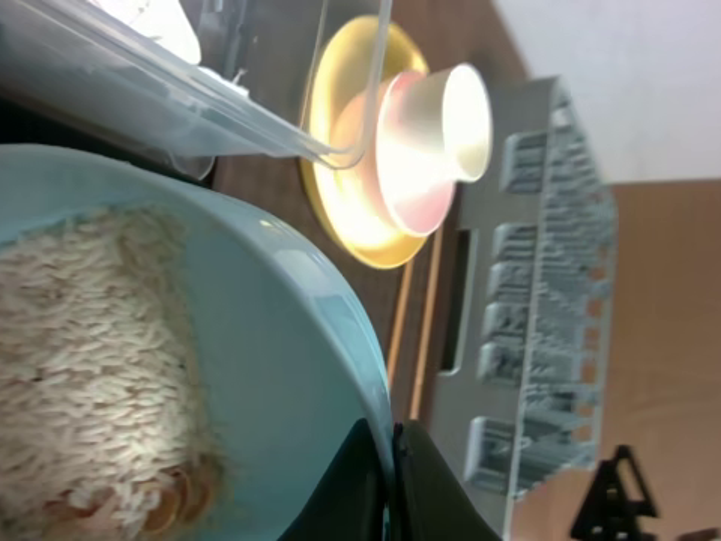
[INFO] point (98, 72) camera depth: 6.5 inches.
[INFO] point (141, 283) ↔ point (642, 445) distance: 41.4 inches.
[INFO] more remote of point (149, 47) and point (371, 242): Point (371, 242).
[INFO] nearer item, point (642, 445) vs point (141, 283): Point (141, 283).
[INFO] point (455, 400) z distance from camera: 18.6 inches.
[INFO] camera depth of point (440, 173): 12.8 inches.
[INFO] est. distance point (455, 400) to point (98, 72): 16.0 inches.
